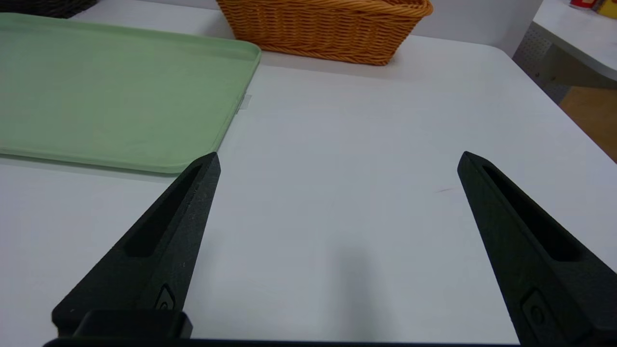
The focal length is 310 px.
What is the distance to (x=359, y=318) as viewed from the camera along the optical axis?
0.610ft

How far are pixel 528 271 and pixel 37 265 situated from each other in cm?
24.9

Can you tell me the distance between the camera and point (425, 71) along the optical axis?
0.461 m

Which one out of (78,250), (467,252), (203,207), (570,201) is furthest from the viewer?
(570,201)

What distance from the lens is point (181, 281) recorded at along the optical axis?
0.275ft

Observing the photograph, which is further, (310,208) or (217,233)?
(310,208)

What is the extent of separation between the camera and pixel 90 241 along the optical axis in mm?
204

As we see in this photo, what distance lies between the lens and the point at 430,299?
200 mm

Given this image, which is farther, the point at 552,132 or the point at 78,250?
the point at 552,132

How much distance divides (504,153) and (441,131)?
0.068 meters

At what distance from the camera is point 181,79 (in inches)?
14.41

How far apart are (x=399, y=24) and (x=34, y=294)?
0.433m

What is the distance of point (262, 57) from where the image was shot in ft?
1.439

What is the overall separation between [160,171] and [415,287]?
21.2 centimetres

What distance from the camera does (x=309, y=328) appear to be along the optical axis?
0.179 metres

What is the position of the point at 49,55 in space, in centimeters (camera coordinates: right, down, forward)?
(-31.7, -14.5, 37.5)

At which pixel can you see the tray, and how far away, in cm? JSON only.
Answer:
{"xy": [111, 97], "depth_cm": 32.5}

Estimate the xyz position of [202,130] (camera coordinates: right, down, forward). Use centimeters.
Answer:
(-10.4, -4.3, 30.0)
